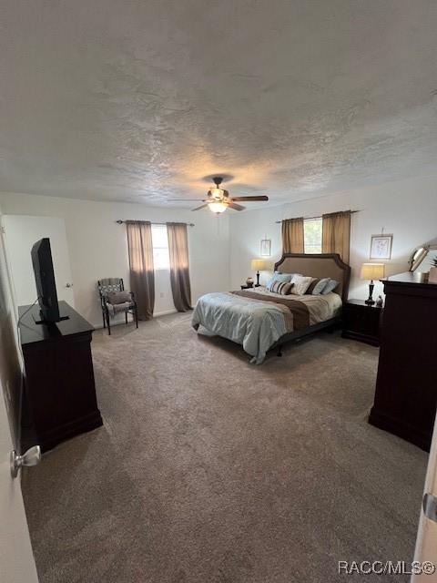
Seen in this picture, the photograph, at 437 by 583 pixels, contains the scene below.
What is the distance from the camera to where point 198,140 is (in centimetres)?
221

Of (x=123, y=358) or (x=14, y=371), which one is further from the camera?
(x=123, y=358)

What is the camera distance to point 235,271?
688cm

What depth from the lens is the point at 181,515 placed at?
1.45 m

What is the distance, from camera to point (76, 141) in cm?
218

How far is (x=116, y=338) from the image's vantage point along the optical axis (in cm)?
437

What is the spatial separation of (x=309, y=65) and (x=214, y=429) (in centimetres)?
259

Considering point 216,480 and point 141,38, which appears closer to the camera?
point 141,38

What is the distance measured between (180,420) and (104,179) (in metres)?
3.12

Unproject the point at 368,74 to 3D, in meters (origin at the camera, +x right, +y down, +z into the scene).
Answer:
(0.85, -1.23, 1.41)

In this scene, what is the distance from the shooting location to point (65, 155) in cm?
249

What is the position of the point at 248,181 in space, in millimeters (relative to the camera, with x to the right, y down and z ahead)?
(423, -1570, 3557)

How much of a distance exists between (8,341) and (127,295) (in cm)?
262

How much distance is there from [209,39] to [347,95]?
0.98 metres

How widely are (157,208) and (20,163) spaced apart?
118 inches

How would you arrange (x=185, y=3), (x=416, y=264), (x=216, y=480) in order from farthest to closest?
(x=416, y=264) > (x=216, y=480) > (x=185, y=3)

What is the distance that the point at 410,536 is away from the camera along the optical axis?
1.33m

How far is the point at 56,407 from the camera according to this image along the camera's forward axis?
2.03 meters

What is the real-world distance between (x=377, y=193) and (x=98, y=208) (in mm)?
4945

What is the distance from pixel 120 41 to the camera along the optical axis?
1162 mm

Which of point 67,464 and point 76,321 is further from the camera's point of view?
point 76,321

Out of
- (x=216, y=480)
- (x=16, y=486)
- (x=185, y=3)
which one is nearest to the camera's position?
(x=16, y=486)

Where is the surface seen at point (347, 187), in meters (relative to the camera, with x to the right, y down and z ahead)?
(2.12, -1.72, 4.10)
